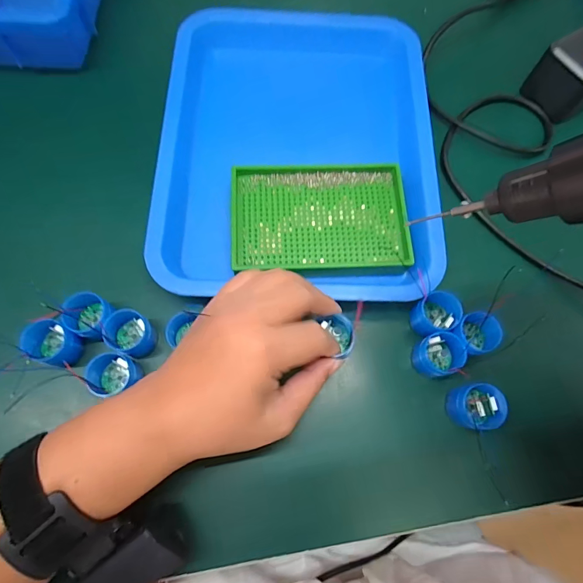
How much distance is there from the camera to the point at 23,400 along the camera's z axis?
16.96 inches

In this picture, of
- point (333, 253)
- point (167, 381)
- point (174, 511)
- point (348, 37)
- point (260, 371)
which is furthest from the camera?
point (348, 37)

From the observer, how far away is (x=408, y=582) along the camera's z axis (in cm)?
26.7

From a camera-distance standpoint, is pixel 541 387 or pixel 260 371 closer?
pixel 260 371

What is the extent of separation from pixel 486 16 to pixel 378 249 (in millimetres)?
351

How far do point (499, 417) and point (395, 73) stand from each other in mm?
310

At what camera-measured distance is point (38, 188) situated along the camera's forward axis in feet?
1.380

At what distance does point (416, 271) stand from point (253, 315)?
14.4 centimetres

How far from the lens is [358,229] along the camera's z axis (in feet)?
1.036

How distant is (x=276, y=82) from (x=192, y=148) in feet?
0.361

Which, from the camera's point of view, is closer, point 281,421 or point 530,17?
point 281,421

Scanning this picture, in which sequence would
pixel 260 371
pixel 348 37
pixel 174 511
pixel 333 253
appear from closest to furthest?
pixel 260 371, pixel 174 511, pixel 333 253, pixel 348 37

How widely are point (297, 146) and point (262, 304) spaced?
230 mm

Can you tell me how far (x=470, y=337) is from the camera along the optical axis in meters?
0.299

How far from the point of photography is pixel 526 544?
1.902 feet

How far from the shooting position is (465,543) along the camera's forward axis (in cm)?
37.6

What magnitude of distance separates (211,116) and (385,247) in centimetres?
20.1

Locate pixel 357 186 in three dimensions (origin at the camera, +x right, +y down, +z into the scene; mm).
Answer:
(55, -87, 327)

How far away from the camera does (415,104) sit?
34.8 cm

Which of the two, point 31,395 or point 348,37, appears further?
point 31,395

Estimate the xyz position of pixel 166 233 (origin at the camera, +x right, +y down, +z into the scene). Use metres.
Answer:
(-0.096, -0.044, 0.303)

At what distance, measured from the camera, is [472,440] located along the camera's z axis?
312 mm

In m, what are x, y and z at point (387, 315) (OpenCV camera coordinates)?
(0.078, 0.019, 0.320)
